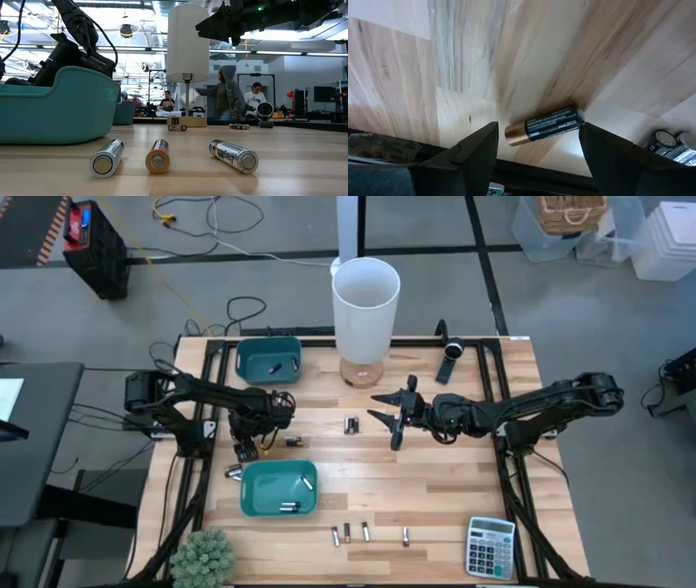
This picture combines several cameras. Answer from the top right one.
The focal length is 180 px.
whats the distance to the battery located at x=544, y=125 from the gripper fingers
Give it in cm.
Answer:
0.8 cm
